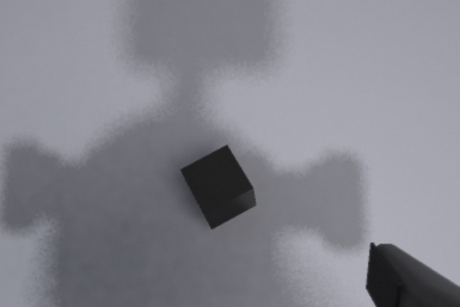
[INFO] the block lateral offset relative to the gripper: right by 0.016m
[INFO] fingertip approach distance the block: 0.101m
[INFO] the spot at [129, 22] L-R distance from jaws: left by 0.038m
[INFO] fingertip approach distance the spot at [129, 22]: 0.204m
